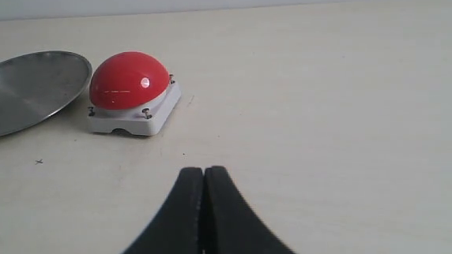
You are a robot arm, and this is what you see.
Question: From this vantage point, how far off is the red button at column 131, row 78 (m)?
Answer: 0.403 m

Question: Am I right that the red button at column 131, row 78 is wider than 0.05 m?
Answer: yep

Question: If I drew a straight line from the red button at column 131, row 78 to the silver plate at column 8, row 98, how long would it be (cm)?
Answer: 24.8 cm

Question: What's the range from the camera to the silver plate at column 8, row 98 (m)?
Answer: 0.551 m

